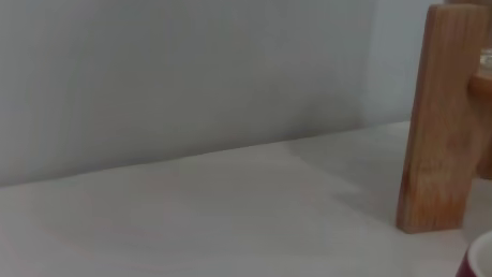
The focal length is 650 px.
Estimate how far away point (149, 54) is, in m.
0.498
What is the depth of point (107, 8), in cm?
46.8
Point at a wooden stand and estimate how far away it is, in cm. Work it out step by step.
Pixel: (457, 136)
Edge pixels: (444, 229), (478, 6)
Apparent size = √((478 − 444)² + (229 − 6)²) = 226 px
Real size ≈ 13.9 cm
Distance from the camera = focal length × real size ÷ apparent size = 650 × 13.9 ÷ 226 = 40.0 cm
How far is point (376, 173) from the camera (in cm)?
52.0
